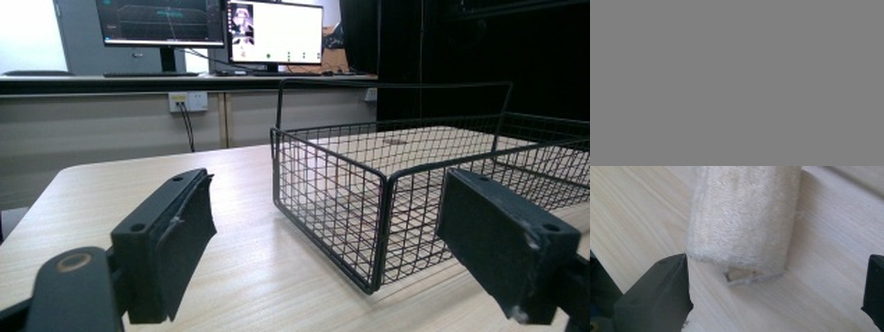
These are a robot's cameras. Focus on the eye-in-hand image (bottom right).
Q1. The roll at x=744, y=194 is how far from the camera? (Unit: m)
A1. 0.132 m.

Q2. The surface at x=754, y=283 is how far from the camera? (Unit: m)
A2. 0.180 m.

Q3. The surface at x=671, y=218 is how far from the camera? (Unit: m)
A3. 0.224 m.

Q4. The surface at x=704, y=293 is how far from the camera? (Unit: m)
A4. 0.196 m.

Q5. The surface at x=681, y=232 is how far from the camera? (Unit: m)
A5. 0.217 m.

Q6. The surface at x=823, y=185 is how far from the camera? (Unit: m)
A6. 0.171 m.

